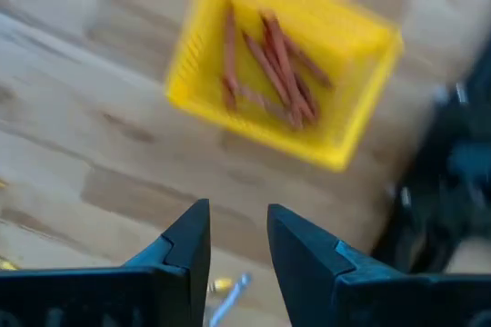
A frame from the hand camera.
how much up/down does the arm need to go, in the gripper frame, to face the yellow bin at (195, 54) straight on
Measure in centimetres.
In the wrist camera image, the vertical offset of the yellow bin at (195, 54) from the gripper's pointing line is 5 cm up.
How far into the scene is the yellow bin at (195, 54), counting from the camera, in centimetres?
Seen from the camera, the yellow bin at (195, 54) lies at a depth of 24 cm.
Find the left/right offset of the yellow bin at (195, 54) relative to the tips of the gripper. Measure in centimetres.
The arm's lateral step to align the jaws with the yellow bin at (195, 54) is 3 cm to the left.
